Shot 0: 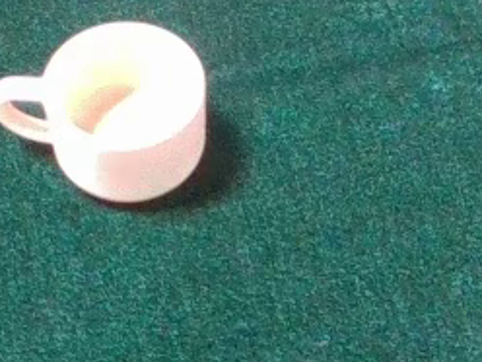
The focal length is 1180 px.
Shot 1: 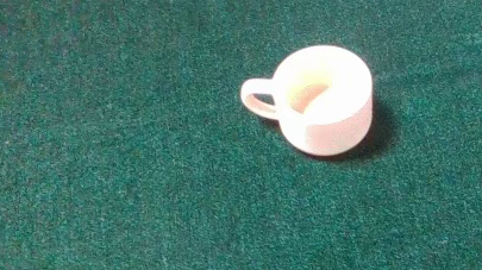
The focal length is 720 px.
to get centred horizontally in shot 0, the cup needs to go right.
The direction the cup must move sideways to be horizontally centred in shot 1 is left.
